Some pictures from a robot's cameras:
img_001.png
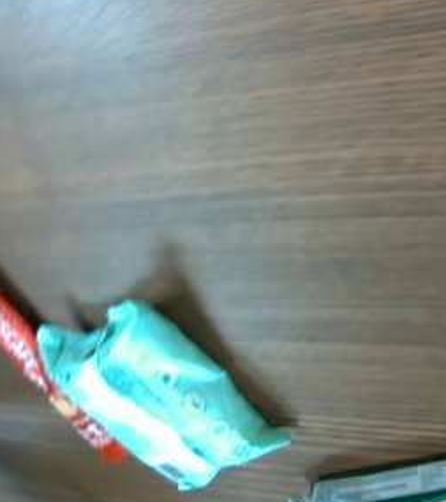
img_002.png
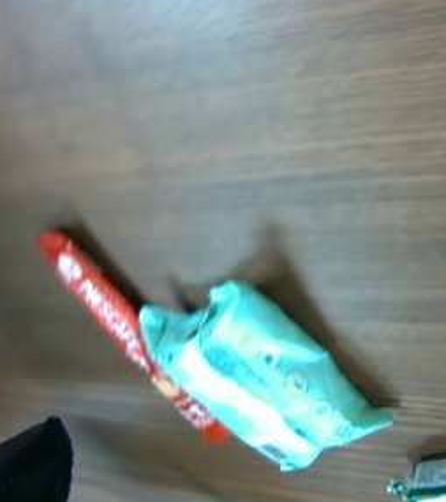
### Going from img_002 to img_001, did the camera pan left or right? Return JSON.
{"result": "right"}

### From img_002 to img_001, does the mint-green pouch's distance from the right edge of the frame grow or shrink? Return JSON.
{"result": "grow"}

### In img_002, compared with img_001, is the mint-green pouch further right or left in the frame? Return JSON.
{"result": "right"}

